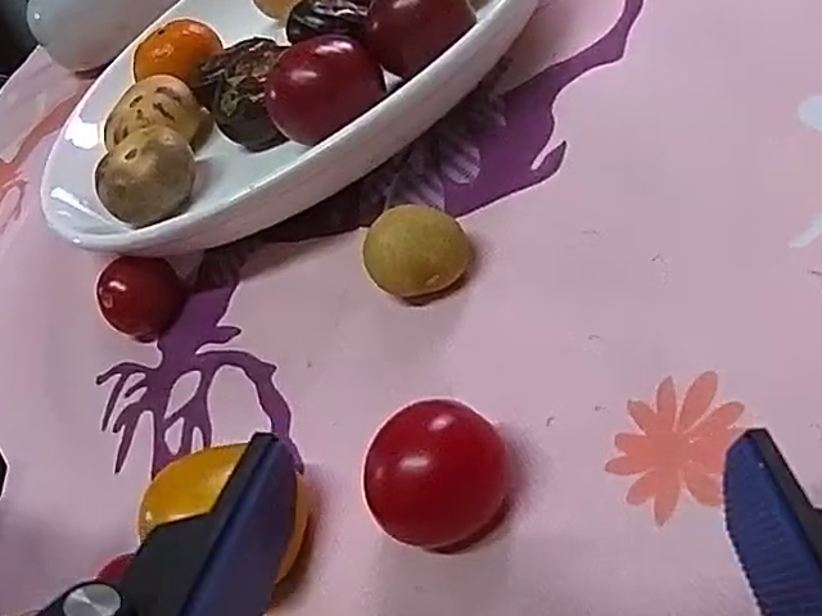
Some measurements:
Sorting the yellow tomato seen at (186, 485) and the red tomato seen at (436, 474) by pixel x in descending order, which comes first, the yellow tomato seen at (186, 485) or the red tomato seen at (436, 474)? Answer: The red tomato.
Which half of the photo would you search to find the part of the white plate seen at (243, 196), left or right? Answer: Left.
Suppose the picture is spun 180°: on which side of the yellow tomato seen at (186, 485) does the red tomato seen at (436, 474) land, right or left? Answer: Left.
